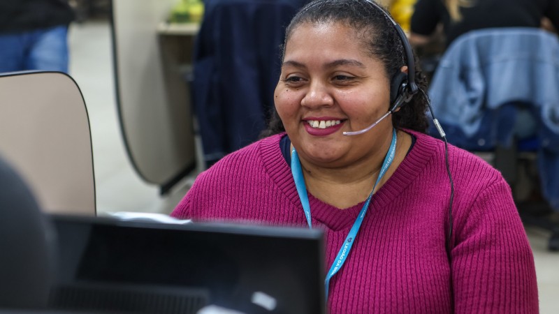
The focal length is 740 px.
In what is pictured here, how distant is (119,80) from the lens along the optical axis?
9.42 feet

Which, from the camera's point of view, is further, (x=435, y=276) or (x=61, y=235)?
(x=435, y=276)

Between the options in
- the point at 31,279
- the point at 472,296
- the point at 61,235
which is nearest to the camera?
the point at 31,279

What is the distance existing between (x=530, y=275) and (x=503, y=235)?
75mm

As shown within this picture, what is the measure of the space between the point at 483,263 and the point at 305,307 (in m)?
0.56

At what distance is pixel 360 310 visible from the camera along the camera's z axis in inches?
43.2

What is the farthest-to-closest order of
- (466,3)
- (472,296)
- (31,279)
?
(466,3)
(472,296)
(31,279)

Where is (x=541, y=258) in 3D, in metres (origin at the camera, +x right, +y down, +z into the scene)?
(0.94, 0.36, 2.65)

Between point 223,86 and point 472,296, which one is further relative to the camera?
point 223,86

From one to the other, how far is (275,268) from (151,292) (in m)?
0.10

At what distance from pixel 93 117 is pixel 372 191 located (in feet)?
11.6

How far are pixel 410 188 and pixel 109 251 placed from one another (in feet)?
2.22

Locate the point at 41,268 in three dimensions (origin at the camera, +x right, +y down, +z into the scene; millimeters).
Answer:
(-137, 65, 429)

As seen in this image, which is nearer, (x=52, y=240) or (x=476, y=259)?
(x=52, y=240)

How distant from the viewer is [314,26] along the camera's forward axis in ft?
3.84

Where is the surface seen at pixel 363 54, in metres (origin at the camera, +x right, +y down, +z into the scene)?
(0.13, -0.16, 1.17)

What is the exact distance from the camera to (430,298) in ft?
3.56

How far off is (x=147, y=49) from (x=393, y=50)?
2006mm

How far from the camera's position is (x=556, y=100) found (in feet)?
8.34

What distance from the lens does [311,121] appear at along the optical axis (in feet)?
3.93

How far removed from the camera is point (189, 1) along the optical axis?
11.0 feet

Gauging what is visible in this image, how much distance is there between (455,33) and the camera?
2809 mm

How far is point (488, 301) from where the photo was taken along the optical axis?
1065mm
